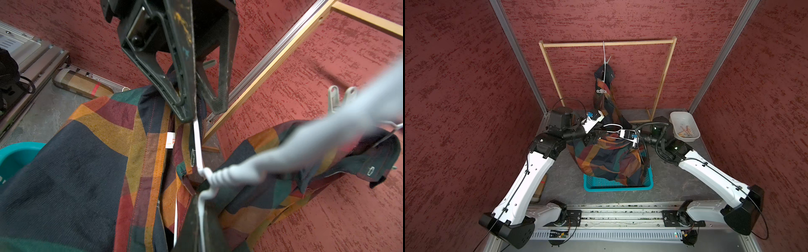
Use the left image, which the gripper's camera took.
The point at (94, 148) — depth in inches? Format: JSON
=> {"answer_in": 6.2}
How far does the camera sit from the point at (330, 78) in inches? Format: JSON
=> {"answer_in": 18.7}
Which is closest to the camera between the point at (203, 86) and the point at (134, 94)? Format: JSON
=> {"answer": "point at (203, 86)"}
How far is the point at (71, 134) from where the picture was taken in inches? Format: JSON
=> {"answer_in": 5.9}
